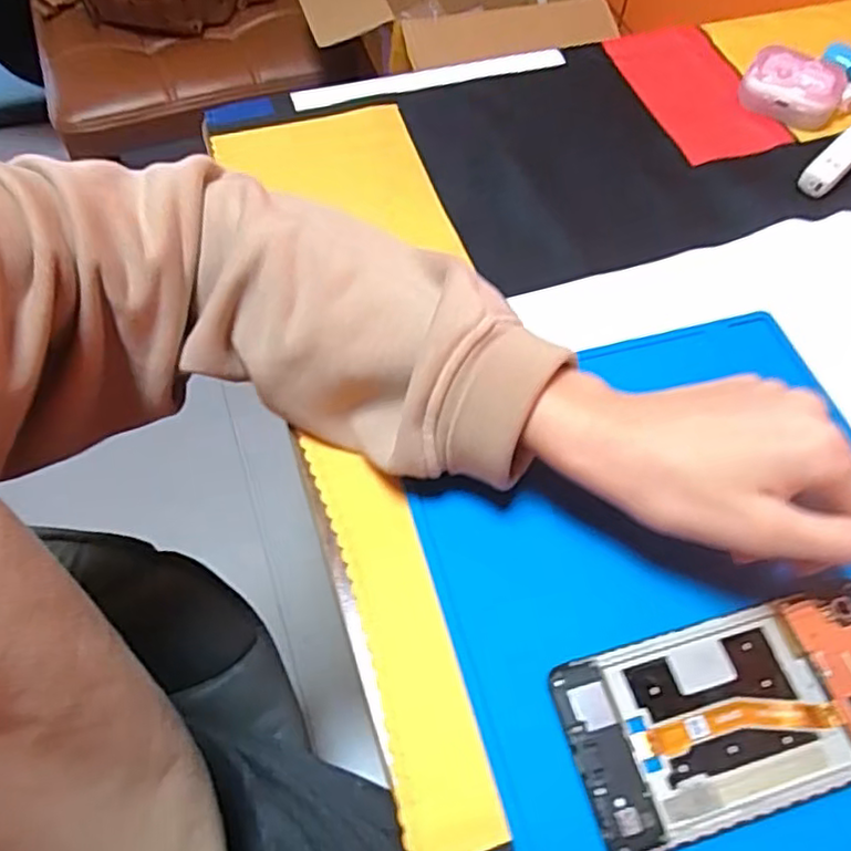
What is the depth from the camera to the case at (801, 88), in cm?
50.2
